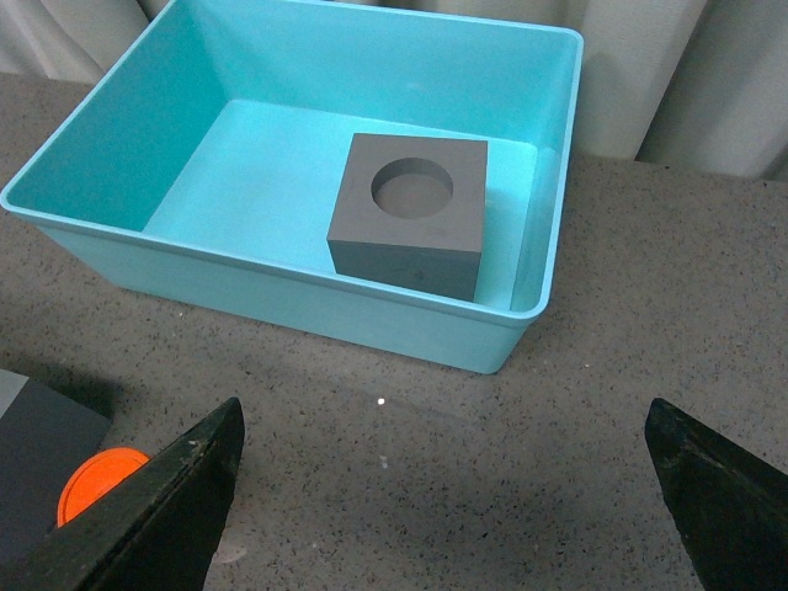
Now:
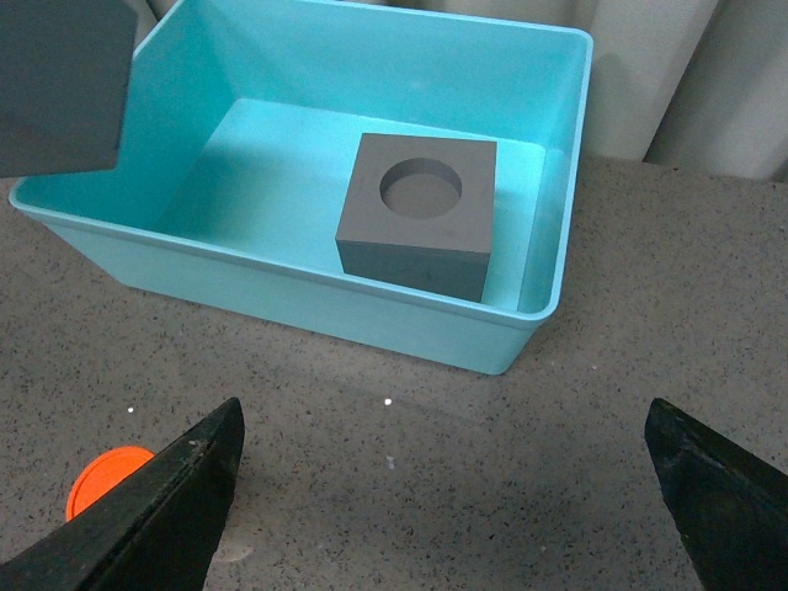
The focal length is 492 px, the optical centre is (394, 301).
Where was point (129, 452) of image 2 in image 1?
[122, 453]
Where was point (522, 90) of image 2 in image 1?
[514, 90]
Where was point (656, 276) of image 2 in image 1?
[648, 274]
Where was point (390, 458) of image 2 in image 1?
[384, 458]
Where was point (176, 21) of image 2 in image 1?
[168, 22]
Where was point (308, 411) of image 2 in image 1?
[301, 412]
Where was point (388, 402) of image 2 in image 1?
[381, 401]
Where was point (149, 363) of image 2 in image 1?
[142, 365]
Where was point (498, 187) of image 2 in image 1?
[489, 186]
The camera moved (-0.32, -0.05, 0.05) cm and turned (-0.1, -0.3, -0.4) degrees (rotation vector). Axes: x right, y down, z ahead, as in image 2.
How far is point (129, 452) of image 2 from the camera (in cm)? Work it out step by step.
Match in image 1: (122, 453)
Lens distortion: small
With the camera's turn undone = (122, 453) rotated by (0.1, 0.3, 0.4) degrees = (124, 450)
Shift in x = 124 − 129 = -5 px, too small to triangulate
Depth ≈ 23.0 cm
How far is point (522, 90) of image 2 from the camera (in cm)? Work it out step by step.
Match in image 1: (514, 90)
Lens distortion: small
With the camera's turn undone = (514, 90) rotated by (0.1, 0.3, 0.4) degrees = (518, 90)
Shift in x = 518 − 522 = -4 px, too small to triangulate
Depth ≈ 38.7 cm
